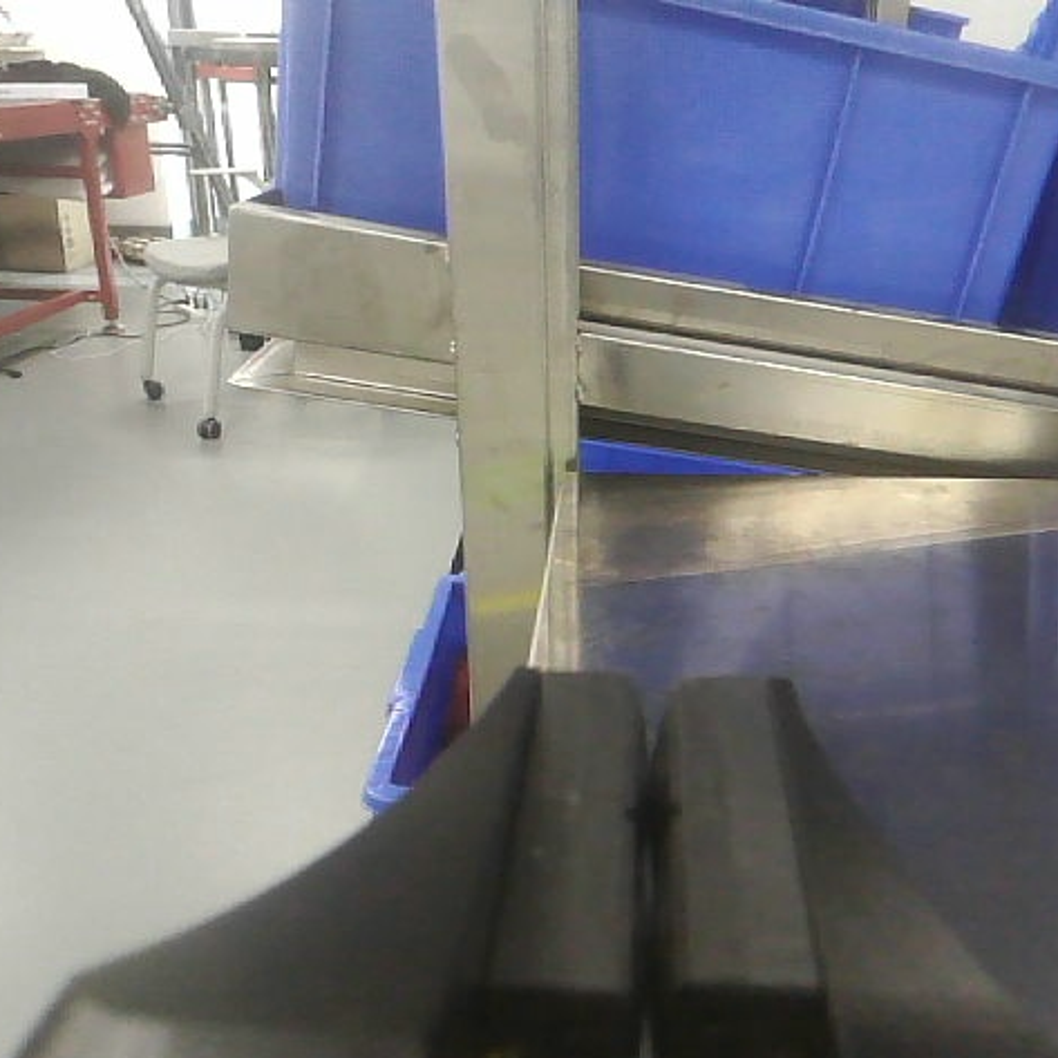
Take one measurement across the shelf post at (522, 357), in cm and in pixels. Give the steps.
True span ≈ 6.4 cm
Endpoints: (457, 360), (575, 356)
Span in pixels = √((575 − 457)² + (360 − 356)²) = 118 px
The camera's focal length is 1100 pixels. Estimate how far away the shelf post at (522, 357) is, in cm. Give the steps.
Depth = focal length × true span ÷ span in pixels = 1100 × 6.4 ÷ 118 = 59.7 cm
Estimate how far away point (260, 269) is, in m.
0.627
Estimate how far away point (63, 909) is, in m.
1.241
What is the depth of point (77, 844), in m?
1.335
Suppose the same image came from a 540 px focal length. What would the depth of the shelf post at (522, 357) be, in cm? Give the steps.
Depth = focal length × true span ÷ span in pixels = 540 × 6.4 ÷ 118 = 29.3 cm
